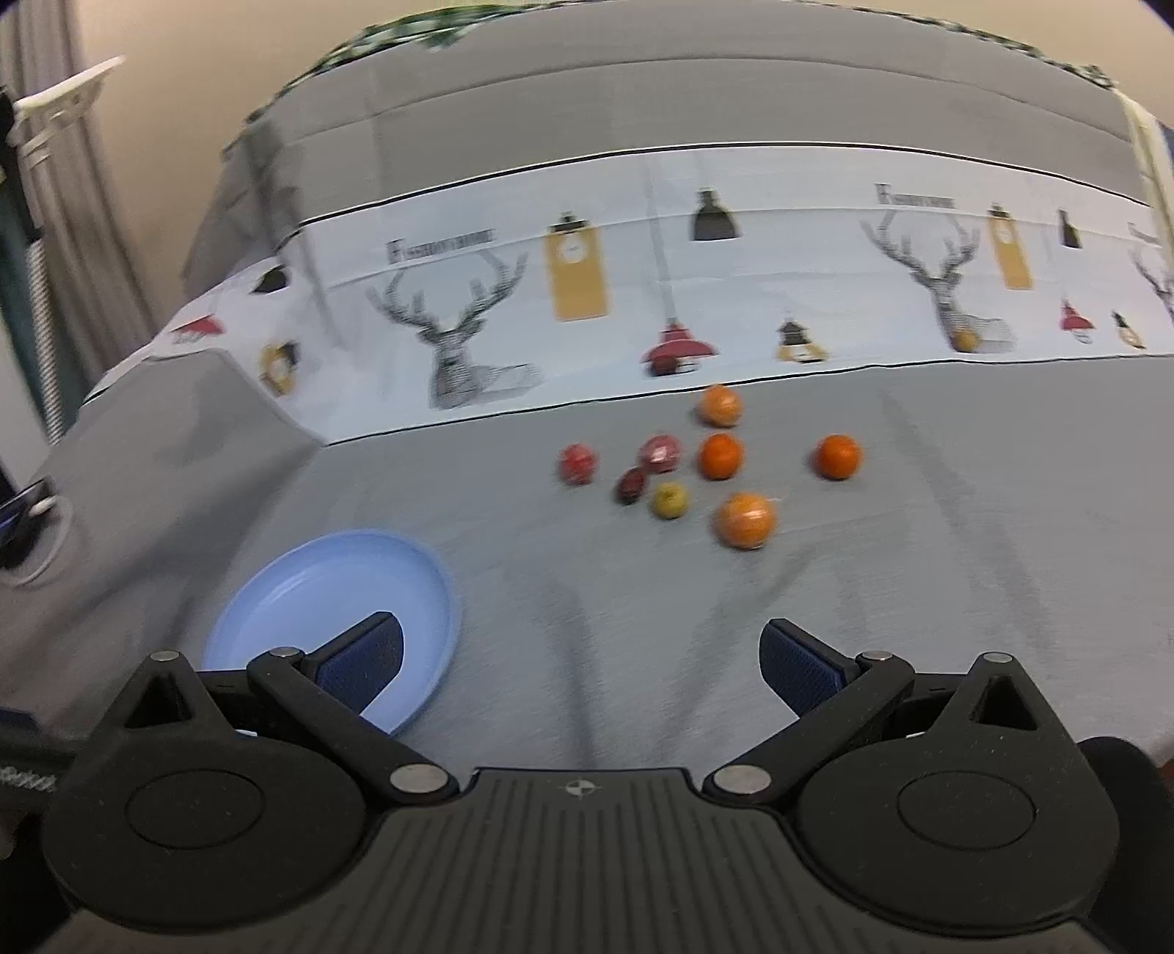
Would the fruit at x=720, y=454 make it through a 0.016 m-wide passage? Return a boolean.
False
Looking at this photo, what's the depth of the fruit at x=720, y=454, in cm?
About 42.8 cm.
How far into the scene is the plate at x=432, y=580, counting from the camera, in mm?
About 367 mm.
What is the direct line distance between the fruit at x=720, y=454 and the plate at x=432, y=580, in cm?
About 24.1 cm.
